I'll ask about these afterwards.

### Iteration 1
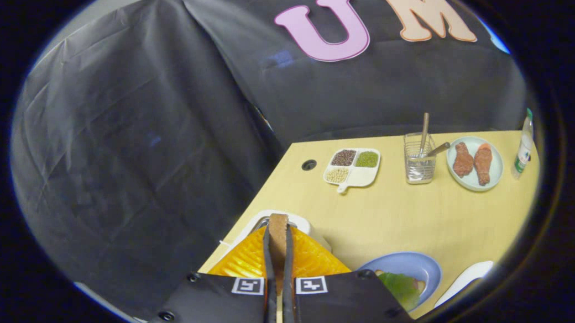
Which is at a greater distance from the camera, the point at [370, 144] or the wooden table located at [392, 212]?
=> point at [370, 144]
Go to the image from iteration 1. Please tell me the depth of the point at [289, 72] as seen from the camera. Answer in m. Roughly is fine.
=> 0.61
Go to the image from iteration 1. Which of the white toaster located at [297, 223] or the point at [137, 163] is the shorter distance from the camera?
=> white toaster located at [297, 223]

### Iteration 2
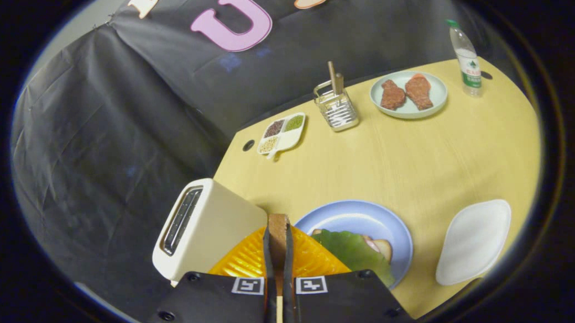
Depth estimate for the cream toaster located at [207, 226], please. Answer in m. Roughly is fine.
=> 0.22
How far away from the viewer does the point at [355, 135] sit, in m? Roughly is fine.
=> 0.39
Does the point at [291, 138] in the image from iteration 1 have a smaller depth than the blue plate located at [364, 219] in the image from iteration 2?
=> No.

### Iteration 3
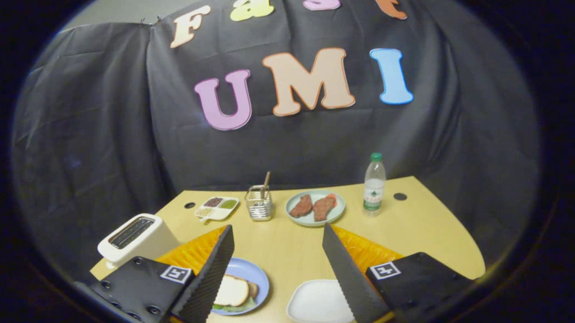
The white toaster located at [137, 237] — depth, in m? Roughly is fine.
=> 0.25
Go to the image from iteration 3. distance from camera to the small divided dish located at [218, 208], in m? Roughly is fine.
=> 0.65
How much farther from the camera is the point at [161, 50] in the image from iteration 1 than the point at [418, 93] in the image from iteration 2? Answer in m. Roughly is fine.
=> 0.16
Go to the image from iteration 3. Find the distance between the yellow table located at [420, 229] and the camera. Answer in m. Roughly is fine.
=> 0.40
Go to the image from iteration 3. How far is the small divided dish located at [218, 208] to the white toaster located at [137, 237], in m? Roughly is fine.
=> 0.40
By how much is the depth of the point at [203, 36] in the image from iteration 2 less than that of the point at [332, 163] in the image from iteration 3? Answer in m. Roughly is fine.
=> 0.31
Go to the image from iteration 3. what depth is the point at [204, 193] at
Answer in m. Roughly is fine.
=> 0.82
